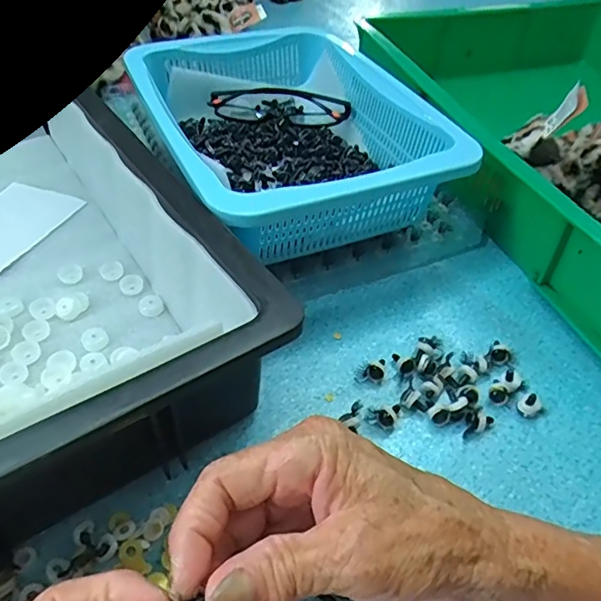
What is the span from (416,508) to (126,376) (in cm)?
13.4

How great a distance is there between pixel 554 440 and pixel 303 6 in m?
0.770

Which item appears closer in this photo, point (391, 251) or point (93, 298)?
point (93, 298)

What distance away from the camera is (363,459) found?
0.207 m

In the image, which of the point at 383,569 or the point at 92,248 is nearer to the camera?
the point at 383,569

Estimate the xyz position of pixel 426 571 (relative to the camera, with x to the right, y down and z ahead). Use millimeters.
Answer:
(45, 96, 190)

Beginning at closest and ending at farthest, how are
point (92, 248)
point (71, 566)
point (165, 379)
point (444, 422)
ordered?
point (165, 379), point (71, 566), point (444, 422), point (92, 248)

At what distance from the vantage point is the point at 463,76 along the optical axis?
686mm

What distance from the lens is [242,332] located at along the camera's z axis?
25.9 cm

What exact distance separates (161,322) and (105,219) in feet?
0.419

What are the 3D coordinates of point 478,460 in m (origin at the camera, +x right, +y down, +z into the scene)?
(0.106, 0.095, 0.317)

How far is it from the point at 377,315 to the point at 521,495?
0.152 m

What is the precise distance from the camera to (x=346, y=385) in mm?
351

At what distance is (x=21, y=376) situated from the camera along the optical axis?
1.078 feet

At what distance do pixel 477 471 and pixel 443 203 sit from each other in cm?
25.7

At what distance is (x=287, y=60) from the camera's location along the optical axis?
1.777ft

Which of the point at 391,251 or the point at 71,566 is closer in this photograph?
the point at 71,566

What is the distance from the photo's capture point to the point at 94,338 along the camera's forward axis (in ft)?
1.154

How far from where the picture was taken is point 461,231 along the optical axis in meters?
0.469

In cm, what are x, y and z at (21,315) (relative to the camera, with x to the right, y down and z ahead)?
(-18.9, 1.0, 36.2)

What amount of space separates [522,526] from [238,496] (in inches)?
4.40

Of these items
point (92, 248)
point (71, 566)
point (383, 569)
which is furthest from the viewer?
point (92, 248)

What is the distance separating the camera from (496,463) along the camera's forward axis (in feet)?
1.040
